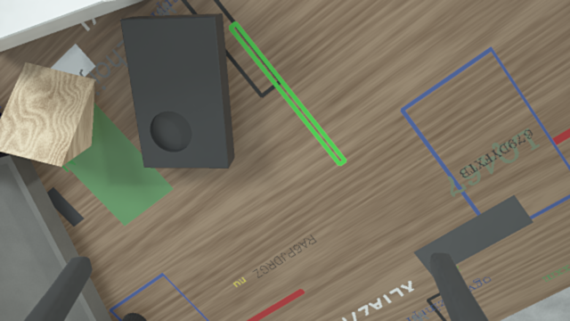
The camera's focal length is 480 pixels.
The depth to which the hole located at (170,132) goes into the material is 0.4 centimeters.
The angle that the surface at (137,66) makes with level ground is 0 deg.
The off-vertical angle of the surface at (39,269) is 90 deg.
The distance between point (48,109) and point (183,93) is 8.5 centimeters.
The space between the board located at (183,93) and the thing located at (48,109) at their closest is 3.0 centimeters.
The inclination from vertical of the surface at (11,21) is 90 deg.
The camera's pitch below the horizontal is 67 deg.
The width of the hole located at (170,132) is 2.5 centimeters.
